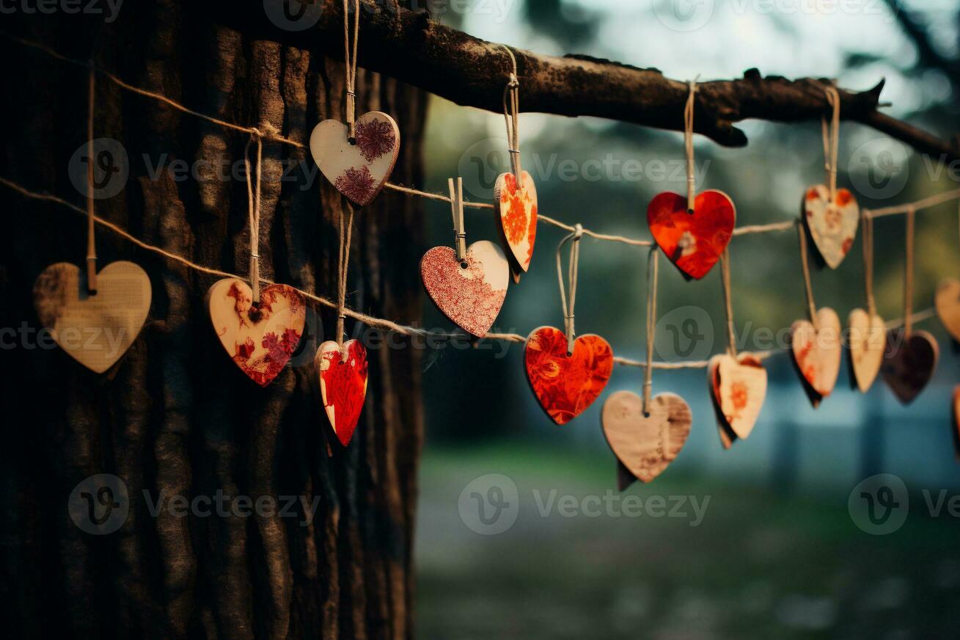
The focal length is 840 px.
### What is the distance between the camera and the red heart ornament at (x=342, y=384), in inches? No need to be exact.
16 inches

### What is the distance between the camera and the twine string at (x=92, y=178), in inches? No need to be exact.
15 inches

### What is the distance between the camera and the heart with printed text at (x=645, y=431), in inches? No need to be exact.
20 inches

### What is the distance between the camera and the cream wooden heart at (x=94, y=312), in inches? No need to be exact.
15 inches

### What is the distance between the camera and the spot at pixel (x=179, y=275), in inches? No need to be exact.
16 inches

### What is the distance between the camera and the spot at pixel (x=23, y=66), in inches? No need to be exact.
15 inches

